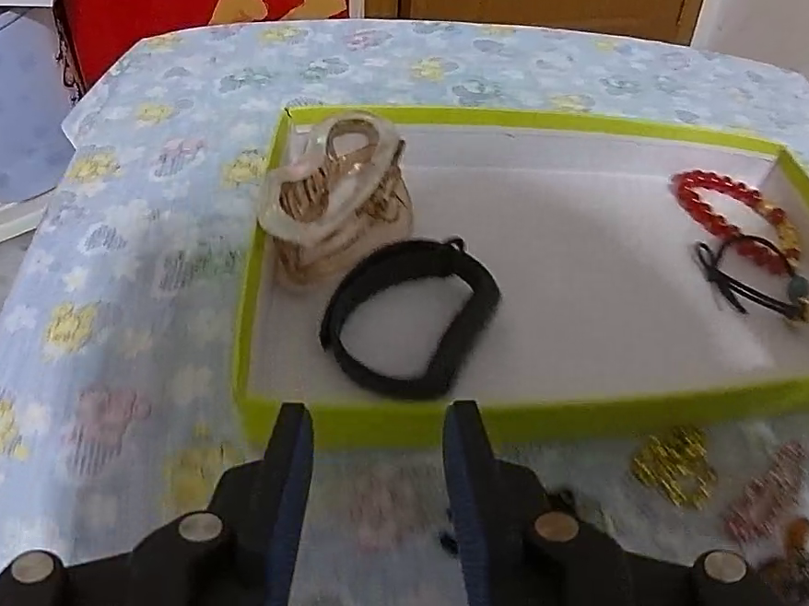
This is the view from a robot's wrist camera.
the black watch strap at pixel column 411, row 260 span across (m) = 0.052
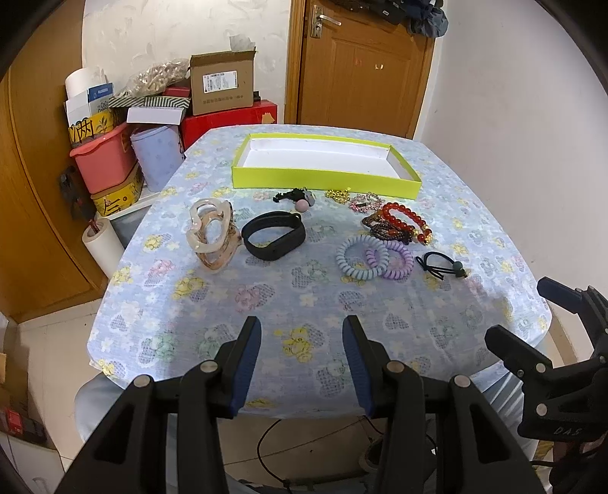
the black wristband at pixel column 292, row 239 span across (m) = 0.064
